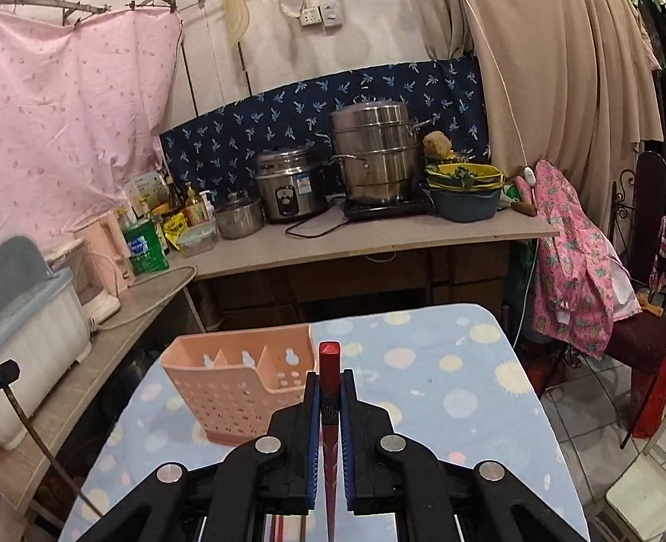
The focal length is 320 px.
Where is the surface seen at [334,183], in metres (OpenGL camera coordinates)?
(0.007, 0.380, -1.354)

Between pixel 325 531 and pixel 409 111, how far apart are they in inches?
41.01

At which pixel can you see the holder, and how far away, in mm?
[239,388], 315 mm

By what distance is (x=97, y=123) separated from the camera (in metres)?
0.886

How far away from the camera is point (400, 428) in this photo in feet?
1.155

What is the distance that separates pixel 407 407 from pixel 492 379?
129 mm

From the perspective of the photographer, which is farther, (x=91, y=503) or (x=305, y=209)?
(x=305, y=209)

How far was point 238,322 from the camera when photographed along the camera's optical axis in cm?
108.2

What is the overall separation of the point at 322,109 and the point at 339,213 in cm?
45.6

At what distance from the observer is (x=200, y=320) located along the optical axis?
0.961 metres

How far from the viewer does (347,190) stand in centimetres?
103.5

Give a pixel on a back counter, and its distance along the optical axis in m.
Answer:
[370,236], 0.882 m

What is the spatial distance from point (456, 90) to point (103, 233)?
4.327ft

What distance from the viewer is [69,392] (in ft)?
1.386

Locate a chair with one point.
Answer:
[639,344]

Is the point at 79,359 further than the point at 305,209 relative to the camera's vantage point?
No

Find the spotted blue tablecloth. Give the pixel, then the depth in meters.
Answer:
(457, 401), 0.369 meters

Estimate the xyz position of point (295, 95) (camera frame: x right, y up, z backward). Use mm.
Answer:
(-149, 720, -1158)

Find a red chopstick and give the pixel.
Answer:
(330, 452)

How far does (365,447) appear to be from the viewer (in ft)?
0.228

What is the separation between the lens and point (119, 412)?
0.648m

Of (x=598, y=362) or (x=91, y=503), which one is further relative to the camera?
(x=598, y=362)
